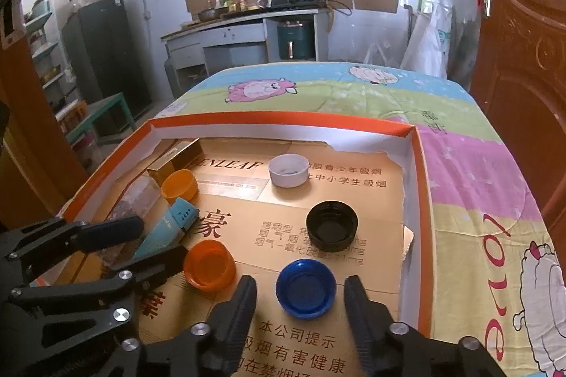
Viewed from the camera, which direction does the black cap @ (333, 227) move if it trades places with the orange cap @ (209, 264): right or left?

left

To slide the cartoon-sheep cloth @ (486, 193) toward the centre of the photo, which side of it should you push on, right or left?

right

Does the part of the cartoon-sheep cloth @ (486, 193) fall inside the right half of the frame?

yes

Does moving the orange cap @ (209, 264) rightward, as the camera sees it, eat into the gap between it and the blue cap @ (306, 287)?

yes

